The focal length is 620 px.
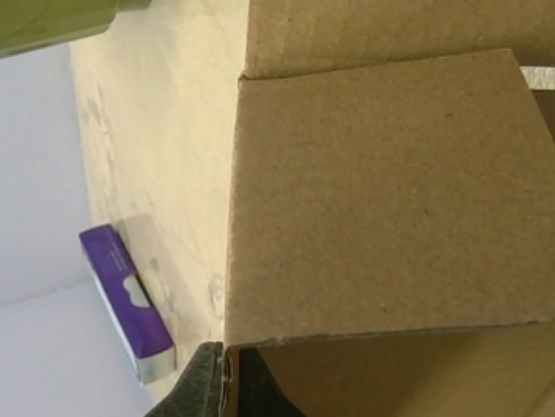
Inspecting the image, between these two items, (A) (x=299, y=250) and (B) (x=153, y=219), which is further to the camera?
(B) (x=153, y=219)

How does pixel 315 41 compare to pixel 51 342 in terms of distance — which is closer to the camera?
pixel 315 41

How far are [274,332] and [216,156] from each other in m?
0.27

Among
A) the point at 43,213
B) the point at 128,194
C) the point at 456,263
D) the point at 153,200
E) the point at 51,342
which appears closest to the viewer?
the point at 456,263

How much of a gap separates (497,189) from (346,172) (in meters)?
0.02

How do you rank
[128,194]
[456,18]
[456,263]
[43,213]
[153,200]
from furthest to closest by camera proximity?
[43,213] > [128,194] > [153,200] > [456,18] > [456,263]

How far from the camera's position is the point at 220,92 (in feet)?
1.05

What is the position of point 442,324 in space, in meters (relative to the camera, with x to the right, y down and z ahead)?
(0.024, 0.017, 0.089)

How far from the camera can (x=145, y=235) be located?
1.879 ft

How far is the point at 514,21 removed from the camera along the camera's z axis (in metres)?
0.12

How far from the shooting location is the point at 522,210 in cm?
10.0

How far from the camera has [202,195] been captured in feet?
1.28

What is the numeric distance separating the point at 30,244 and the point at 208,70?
0.62m

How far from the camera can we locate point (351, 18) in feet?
0.37

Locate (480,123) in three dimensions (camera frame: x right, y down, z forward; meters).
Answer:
(0.035, -0.014, 0.111)

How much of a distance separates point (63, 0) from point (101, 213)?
0.45 m

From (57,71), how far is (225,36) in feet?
1.40

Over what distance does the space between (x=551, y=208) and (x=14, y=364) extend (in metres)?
0.91

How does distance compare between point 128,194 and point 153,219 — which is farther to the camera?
point 128,194

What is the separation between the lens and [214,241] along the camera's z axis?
395 millimetres

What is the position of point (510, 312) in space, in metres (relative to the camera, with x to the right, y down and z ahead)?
(0.033, 0.015, 0.090)

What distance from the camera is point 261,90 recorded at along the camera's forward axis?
0.12 metres

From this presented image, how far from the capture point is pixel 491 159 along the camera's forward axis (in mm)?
106
